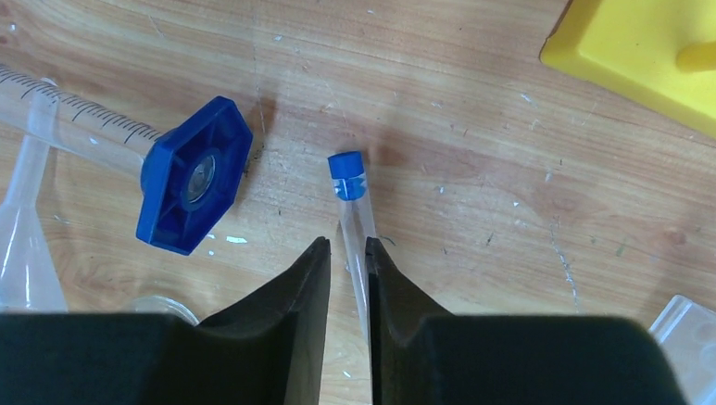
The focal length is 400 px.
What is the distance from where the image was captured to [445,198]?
0.517 ft

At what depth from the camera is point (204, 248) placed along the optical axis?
0.173 meters

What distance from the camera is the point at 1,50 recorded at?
157 millimetres

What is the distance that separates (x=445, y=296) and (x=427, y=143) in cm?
6.5

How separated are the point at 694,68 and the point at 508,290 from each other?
10.0 centimetres

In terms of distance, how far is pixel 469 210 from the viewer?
0.519 ft

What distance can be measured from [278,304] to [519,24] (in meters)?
0.125

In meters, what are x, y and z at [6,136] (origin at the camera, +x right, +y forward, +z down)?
(-0.147, 0.167, -0.028)

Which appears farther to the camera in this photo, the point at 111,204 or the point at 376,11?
the point at 111,204

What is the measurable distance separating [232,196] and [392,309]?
0.330 ft

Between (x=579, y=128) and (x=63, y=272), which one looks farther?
(x=63, y=272)

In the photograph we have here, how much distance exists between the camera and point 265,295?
0.296 ft

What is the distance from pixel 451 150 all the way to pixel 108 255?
0.155m

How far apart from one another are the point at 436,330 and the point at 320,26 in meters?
0.136

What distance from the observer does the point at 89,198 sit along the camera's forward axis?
171mm

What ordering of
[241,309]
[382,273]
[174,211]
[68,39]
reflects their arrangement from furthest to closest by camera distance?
[68,39] → [174,211] → [382,273] → [241,309]

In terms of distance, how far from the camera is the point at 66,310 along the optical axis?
0.187 meters

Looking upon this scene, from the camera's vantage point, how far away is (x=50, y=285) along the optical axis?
0.600 feet

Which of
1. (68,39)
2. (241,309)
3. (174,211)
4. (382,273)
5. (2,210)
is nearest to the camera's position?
(241,309)

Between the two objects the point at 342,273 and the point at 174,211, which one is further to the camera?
the point at 342,273

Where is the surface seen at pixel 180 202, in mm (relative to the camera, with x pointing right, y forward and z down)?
(-57, 128, 0)

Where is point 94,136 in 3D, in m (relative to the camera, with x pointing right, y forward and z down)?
(-0.089, 0.134, -0.022)

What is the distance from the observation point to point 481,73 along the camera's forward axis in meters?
0.144
